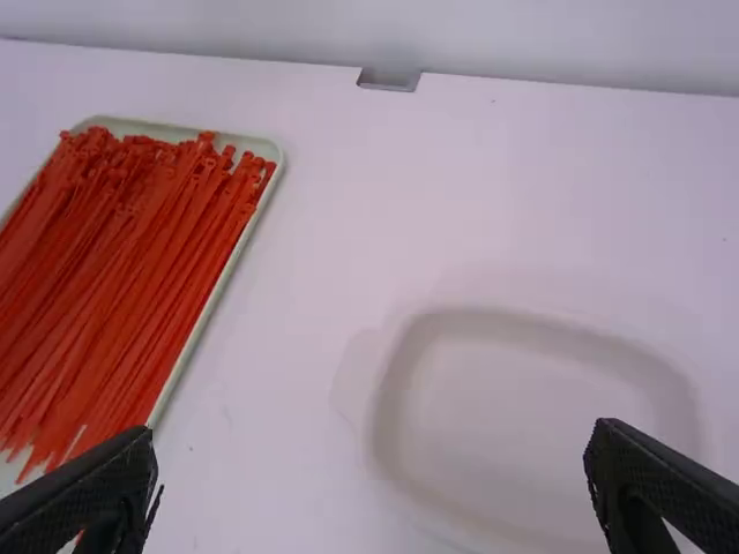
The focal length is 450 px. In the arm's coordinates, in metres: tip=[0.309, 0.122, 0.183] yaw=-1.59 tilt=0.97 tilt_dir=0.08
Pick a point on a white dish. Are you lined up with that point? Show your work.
White dish: pixel (531, 404)
Where the gripper would land if lowered vertically: (423, 501)
Error right in the image ≈ 0.074 m
Error up in the image ≈ 0.058 m
Image right, in the arm's axes = (cos(yaw), sin(yaw)) = (cos(-1.59), sin(-1.59)) = (-0.019, -1.000)
Image up, in the arm's axes = (-sin(yaw), cos(yaw)) = (1.000, -0.019)
Move = error right × image right + error up × image up = 0.074 × (-0.019, -1.000) + 0.058 × (1.000, -0.019) = (0.057, -0.075) m
Target = tip + move = (0.309, 0.122) + (0.057, -0.075) = (0.366, 0.047) m
Distance to move = √(0.057² + (-0.075)²) = 0.094 m
Lined up (within 0.02 m)? 0.094 ≥ 0.02, so no
